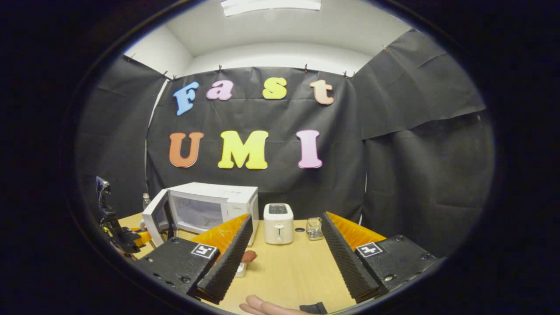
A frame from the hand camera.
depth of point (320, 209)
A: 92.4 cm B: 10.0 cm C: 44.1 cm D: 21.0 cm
A
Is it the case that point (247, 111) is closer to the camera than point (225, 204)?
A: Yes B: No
B
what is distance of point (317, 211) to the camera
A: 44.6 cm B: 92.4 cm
B
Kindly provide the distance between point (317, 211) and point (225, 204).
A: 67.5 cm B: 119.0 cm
A
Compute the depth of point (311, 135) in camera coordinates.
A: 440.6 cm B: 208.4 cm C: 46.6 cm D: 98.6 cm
D
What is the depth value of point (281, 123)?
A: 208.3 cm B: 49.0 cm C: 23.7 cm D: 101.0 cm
D
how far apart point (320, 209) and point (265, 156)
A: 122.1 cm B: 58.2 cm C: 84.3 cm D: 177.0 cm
B
